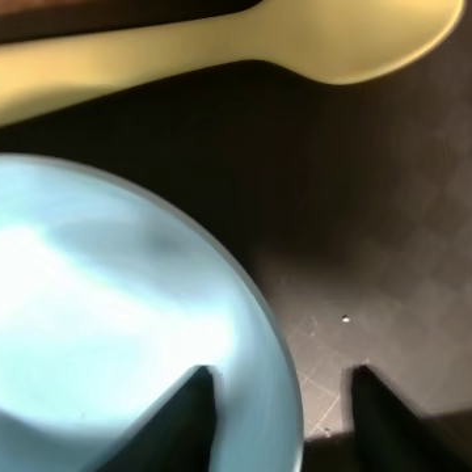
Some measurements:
[INFO] sideways move to the light blue bowl at [49, 293]: 7.0 cm left
[INFO] axial distance tip to the light blue bowl at [49, 293]: 3.8 cm
